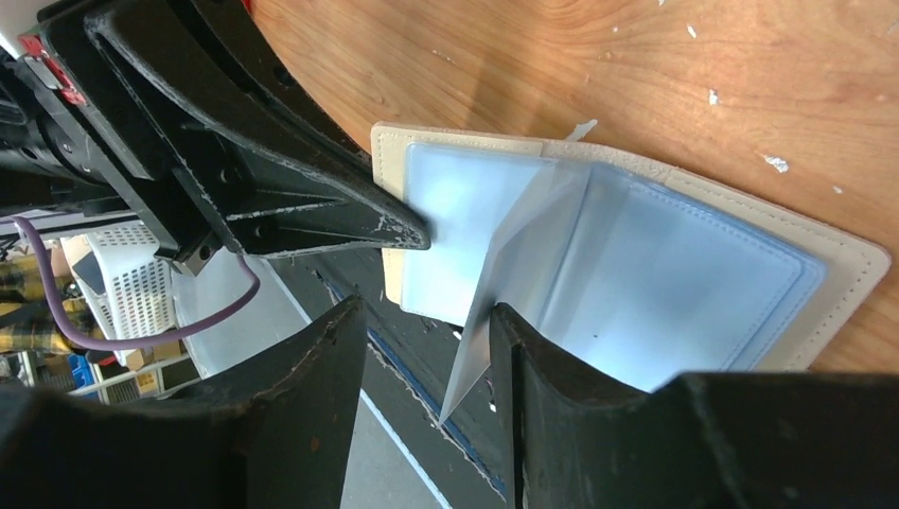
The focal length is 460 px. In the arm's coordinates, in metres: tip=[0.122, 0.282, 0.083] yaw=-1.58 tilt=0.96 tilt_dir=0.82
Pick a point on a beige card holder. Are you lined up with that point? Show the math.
Beige card holder: at (857, 259)
Where the gripper would land if it went straight down: (544, 263)
Gap right in the picture ~ 0.096 m
Gap up in the picture ~ 0.023 m
Picture right, in the arm's axes = (cos(yaw), sin(yaw)) = (cos(-1.58), sin(-1.58)) = (-0.009, -1.000)
Picture up, in the arm's axes = (-sin(yaw), cos(yaw)) = (1.000, -0.009)
Move = gap right * picture right + gap up * picture up = 0.096 * (-0.009, -1.000) + 0.023 * (1.000, -0.009) = (0.022, -0.096) m
Target = tip + move = (0.122, 0.282) + (0.022, -0.096) = (0.144, 0.186) m
Distance to move = sqrt(0.022**2 + (-0.096)**2) = 0.098 m
Lined up (within 0.02 m)? 0.098 >= 0.02, so no
